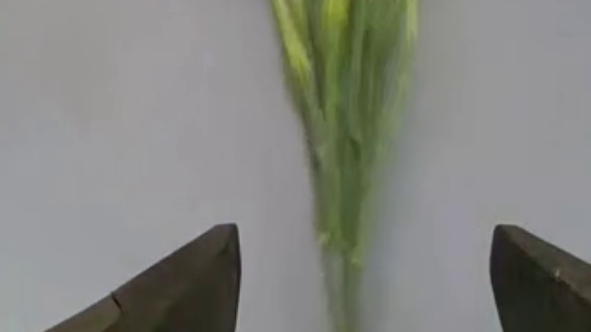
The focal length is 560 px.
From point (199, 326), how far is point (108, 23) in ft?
0.645

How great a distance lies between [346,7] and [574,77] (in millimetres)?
85

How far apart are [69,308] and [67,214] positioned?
0.125 ft

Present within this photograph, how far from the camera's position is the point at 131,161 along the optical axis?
0.757 feet

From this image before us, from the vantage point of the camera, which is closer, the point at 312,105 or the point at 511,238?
the point at 511,238

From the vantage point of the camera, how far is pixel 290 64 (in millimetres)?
208

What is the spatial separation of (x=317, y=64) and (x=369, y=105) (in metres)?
0.024

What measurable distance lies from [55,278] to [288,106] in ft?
0.388

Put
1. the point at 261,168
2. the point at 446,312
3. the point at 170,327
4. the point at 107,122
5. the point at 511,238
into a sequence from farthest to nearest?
the point at 107,122 > the point at 261,168 > the point at 446,312 > the point at 511,238 > the point at 170,327

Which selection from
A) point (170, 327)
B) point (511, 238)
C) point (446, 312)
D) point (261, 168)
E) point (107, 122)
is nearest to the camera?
point (170, 327)

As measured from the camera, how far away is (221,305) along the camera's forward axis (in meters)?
0.091

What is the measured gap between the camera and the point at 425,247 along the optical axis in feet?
0.646

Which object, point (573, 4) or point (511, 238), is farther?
point (573, 4)

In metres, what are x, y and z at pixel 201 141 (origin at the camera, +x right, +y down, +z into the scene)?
(-0.037, -0.010, 0.224)

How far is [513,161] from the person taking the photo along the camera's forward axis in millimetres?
194

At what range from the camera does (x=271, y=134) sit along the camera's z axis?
21.7 centimetres

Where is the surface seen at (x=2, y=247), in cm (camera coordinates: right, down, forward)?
(-12.3, 3.4, 23.9)

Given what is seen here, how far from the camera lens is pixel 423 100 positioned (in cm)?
20.6

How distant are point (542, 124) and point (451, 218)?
4.6 centimetres

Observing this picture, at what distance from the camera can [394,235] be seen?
0.658ft

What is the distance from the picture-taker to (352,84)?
0.648 feet

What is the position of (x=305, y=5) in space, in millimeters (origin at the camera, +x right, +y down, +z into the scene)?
(4, -60, 208)

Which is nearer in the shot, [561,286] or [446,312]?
[561,286]
